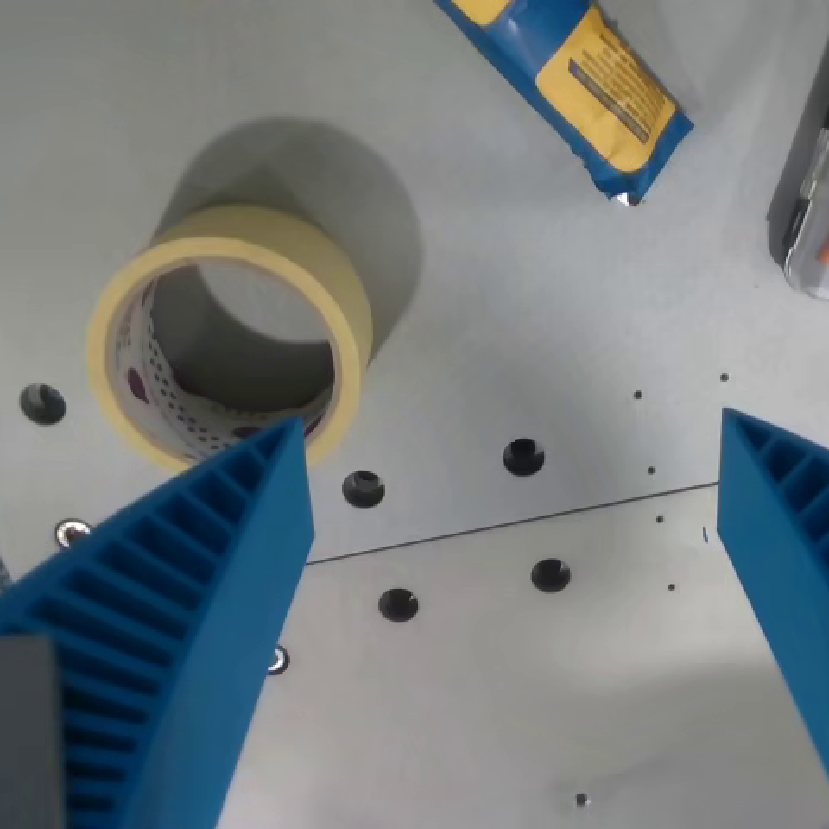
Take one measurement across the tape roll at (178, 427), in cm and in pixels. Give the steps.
True size: about 9.8 cm
Edges: (88, 343), (370, 328)
Apparent size = sqrt((370 - 88)^2 + (343 - 328)^2) = 282 px
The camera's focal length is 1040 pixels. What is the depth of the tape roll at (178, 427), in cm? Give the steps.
Depth = focal length * true size / apparent size = 1040 * 9.8 / 282 = 36.1 cm
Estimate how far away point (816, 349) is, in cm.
42.6
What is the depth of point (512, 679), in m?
0.492
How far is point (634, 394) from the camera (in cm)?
43.3
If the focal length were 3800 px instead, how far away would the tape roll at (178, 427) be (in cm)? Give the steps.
Depth = focal length * true size / apparent size = 3800 * 9.8 / 282 = 132.1 cm
